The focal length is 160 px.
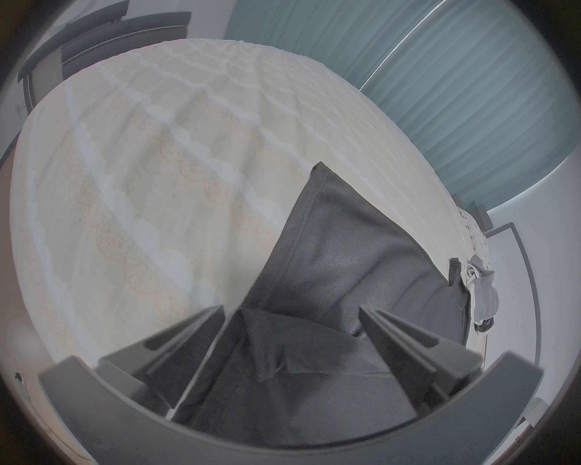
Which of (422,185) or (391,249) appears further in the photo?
(422,185)

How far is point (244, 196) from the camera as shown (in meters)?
0.12

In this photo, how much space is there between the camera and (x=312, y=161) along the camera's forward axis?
0.566ft

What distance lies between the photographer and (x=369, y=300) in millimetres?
124

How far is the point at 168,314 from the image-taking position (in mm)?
70

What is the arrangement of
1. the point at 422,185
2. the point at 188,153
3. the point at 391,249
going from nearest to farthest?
1. the point at 188,153
2. the point at 391,249
3. the point at 422,185

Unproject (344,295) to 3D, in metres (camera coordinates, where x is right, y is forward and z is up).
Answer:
(0.043, 0.116, -0.050)

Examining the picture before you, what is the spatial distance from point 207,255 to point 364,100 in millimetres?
961

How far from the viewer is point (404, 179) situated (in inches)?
12.40

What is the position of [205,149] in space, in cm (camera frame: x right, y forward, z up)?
(-7.4, 11.9, 7.4)

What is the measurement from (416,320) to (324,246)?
169 mm

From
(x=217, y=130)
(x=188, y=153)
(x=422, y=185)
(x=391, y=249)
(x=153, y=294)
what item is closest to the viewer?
(x=153, y=294)

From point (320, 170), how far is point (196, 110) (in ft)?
0.50

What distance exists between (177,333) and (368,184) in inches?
10.16

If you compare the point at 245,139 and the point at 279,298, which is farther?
the point at 245,139

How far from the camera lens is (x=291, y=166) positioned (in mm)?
155

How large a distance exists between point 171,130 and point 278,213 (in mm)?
129

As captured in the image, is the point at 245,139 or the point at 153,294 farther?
the point at 245,139

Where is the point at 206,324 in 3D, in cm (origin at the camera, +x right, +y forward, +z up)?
(-4.2, 6.7, -4.6)

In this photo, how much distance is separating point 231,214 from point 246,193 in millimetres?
23

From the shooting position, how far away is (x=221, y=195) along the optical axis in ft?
0.36

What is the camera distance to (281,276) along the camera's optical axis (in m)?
0.10

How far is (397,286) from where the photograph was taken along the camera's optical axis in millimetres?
147
